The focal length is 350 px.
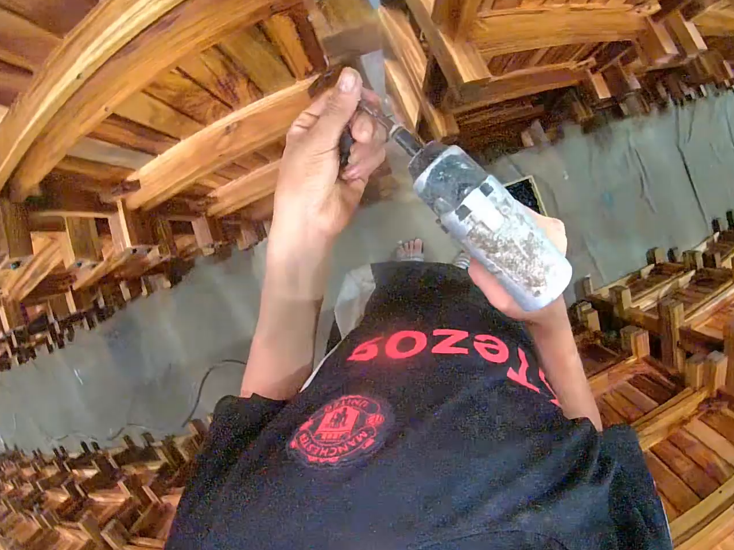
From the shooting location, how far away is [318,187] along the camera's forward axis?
248mm

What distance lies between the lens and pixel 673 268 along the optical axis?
3.533 ft

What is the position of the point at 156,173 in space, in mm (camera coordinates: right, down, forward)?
(-352, -169, 495)

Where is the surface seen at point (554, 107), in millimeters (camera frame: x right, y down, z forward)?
(739, -678, 1152)

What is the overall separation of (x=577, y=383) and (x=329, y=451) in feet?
0.87

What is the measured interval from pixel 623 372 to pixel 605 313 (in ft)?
1.11

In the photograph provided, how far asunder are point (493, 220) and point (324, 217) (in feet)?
0.41

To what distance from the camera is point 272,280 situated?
28.6cm

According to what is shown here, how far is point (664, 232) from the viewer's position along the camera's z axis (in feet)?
4.01

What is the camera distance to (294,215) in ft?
0.84

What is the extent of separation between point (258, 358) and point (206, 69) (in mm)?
341

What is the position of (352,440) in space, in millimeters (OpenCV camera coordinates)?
(-9, 93, 184)

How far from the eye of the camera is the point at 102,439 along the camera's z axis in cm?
150.3

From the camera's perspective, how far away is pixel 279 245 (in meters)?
0.27

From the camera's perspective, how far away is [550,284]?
202 millimetres

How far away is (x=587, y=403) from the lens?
313mm
